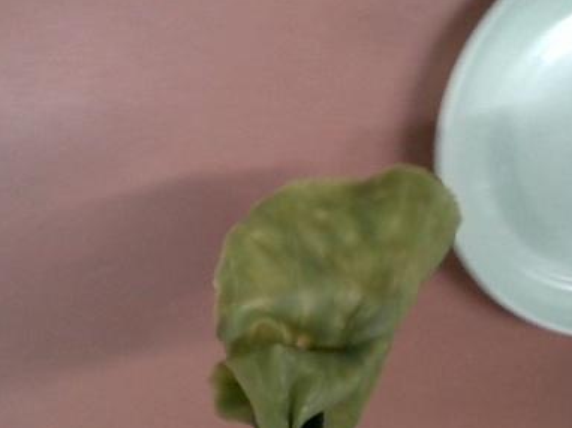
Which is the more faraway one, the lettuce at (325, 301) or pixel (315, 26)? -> pixel (315, 26)
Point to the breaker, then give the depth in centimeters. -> no breaker visible
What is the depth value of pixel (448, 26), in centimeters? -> 26.5
